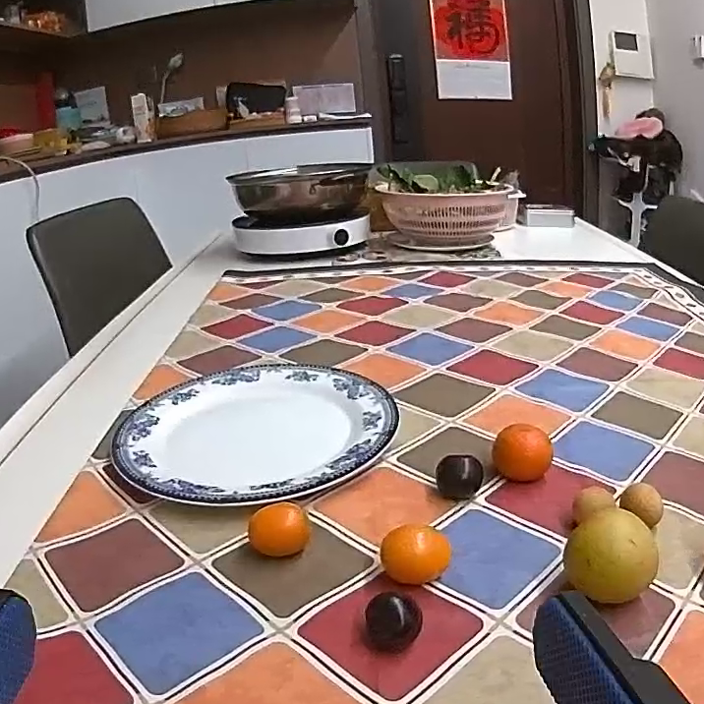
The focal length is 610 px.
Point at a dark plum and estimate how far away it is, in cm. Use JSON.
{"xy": [393, 620], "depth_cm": 26.2}
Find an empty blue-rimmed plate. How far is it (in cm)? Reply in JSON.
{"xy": [255, 432], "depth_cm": 47.1}
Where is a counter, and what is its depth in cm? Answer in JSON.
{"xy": [55, 384], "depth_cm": 61.0}
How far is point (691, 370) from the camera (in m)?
0.499
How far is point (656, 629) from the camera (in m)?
0.247
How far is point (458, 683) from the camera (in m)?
0.245
